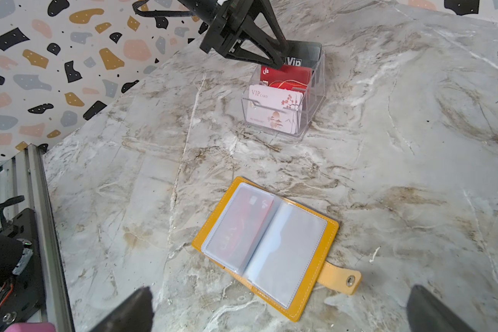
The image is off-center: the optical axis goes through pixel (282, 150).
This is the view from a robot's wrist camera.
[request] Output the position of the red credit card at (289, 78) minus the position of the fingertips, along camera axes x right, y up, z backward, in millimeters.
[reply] [15, 154, -289]
